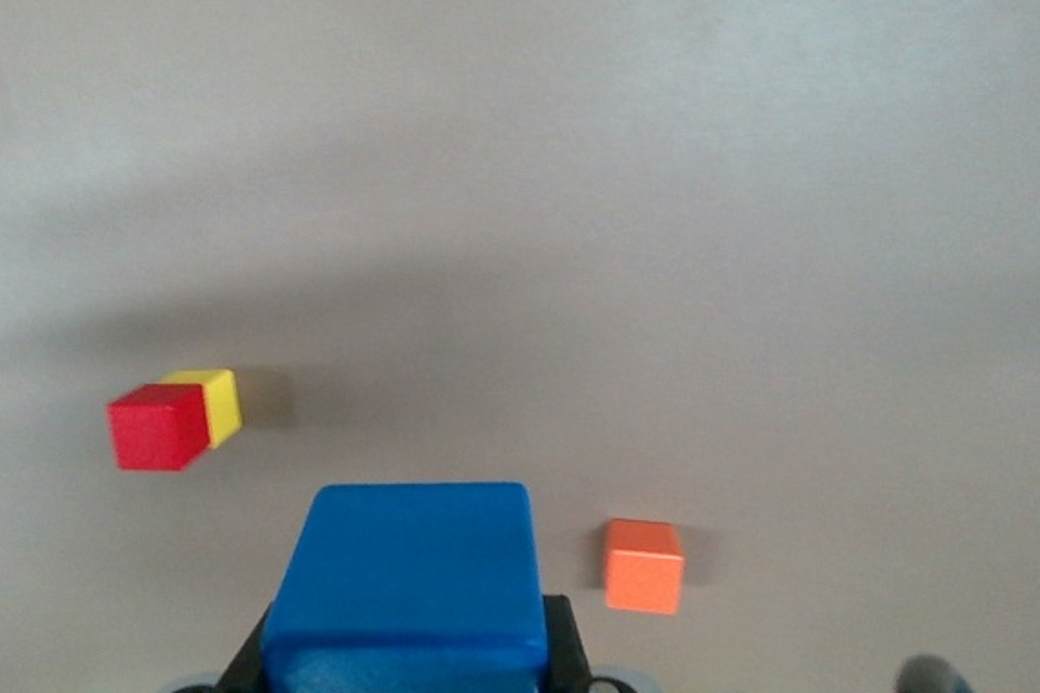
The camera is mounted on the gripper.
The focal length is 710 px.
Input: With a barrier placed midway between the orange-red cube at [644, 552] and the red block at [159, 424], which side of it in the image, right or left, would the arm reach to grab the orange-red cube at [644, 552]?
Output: Right
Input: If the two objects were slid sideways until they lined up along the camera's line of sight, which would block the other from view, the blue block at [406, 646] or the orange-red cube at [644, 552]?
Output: The blue block
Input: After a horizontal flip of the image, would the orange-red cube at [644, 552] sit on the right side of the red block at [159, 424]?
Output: No
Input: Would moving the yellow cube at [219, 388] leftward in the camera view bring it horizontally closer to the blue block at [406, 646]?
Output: No
